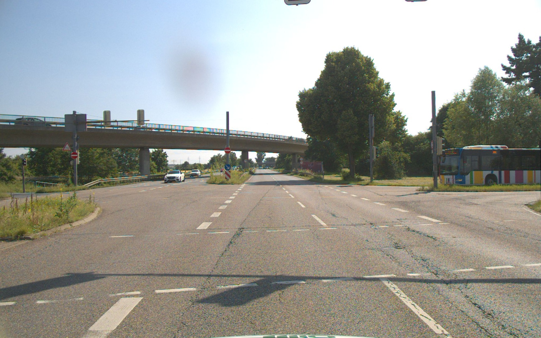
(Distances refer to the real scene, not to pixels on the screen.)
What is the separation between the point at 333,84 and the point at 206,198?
106 ft

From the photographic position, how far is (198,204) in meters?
18.9

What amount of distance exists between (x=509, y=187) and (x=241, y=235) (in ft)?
83.4

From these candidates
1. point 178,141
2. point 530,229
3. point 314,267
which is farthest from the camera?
point 178,141

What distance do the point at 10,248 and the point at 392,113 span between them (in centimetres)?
4918

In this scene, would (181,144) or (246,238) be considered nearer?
(246,238)

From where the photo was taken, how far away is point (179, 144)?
7622 centimetres

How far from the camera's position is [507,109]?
1807 inches

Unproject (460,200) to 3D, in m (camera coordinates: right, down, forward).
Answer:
(8.83, 1.53, 21.58)

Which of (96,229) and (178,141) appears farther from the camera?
(178,141)

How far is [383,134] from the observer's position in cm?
4961

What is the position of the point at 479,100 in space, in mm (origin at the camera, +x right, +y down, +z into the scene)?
(20453, -6238, 45430)

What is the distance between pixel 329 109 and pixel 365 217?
3806 cm

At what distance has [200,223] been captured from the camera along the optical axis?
12.4 metres

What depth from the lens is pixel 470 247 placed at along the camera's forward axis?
8.78 metres

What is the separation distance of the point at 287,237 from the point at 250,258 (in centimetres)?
255

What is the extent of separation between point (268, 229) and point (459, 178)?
25368 millimetres

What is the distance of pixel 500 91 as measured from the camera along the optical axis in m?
46.3

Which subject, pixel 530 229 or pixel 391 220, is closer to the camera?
pixel 530 229

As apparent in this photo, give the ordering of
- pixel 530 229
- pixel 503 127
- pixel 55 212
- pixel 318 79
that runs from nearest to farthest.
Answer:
pixel 530 229 < pixel 55 212 < pixel 503 127 < pixel 318 79

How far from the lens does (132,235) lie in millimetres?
10207

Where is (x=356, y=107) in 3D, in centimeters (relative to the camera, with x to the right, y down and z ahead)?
(925, -629, 5135)

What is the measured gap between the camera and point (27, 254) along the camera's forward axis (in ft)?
26.8
